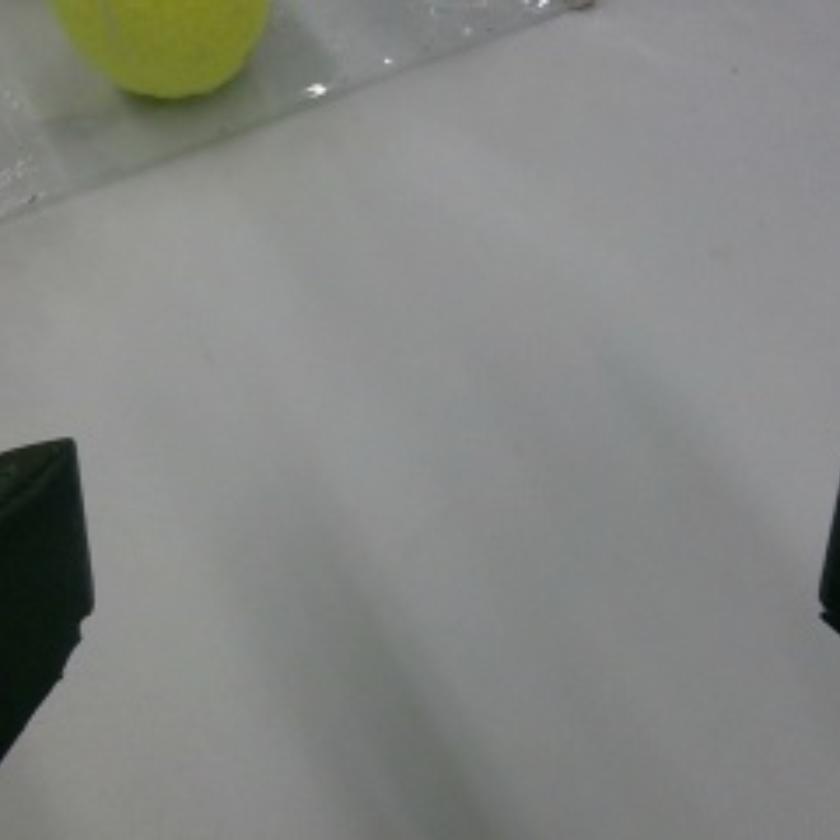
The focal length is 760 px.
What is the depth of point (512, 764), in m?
0.175
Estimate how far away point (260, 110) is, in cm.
25.6
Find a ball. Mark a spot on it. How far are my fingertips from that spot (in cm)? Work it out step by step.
Where the fingertips would meet: at (451, 463), depth ≈ 11.2 cm
Ball: at (162, 40), depth ≈ 21.3 cm
Forward = object depth - fingertip depth = 21.3 - 11.2 = 10.1 cm
Right of the fingertips ≈ -7.3 cm
Down from the fingertips ≈ -11.3 cm
Straight-line distance = sqrt(forward^2 + right^2 + down^2) = sqrt(10.1^2 + (-7.3)^2 + (-11.3)^2) = 16.8 cm
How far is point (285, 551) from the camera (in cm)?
19.4
